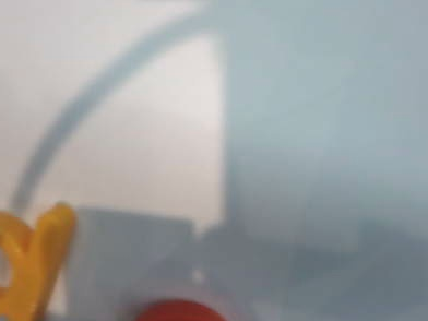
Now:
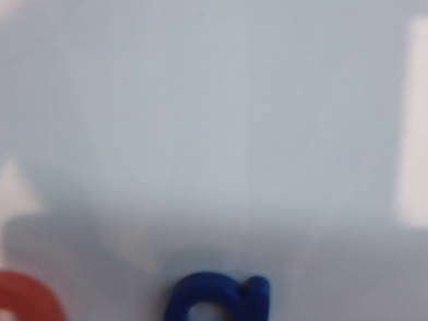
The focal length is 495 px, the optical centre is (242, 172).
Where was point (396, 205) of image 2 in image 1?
out of view
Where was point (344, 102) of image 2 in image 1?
out of view
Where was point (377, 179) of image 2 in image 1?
out of view
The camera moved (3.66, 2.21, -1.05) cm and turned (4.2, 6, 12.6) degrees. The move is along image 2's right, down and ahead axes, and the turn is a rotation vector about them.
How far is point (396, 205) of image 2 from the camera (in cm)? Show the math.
Match in image 1: out of view, so can't triangulate
Estimated depth ≈ 9.9 cm
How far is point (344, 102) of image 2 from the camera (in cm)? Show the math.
Match in image 1: out of view, so can't triangulate
Estimated depth ≈ 9.3 cm
